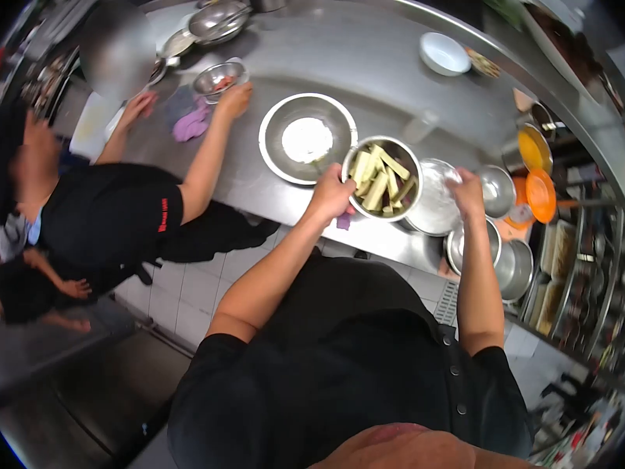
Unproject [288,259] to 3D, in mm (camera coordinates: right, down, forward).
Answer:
(-39, 40, 392)

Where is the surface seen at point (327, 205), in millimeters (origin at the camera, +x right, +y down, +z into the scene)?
(26, -48, 401)

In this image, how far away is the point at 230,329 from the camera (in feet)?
1.08

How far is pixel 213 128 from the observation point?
51.5 cm

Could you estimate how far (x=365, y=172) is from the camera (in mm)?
467

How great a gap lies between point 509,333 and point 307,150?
251.7 cm

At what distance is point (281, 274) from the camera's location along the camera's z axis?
0.39m

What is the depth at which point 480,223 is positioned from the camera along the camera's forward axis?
1.274 feet

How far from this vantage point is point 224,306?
1.281 feet

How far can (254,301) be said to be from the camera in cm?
36.8

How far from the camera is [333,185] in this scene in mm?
409

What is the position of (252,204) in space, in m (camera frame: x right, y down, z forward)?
(-0.178, -0.088, 0.689)

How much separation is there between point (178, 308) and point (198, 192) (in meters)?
1.65

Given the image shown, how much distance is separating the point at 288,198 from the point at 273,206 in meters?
0.05

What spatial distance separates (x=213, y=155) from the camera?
20.22 inches

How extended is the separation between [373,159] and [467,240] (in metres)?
0.26

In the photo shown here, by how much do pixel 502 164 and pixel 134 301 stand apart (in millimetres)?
2699

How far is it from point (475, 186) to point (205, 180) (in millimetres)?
588
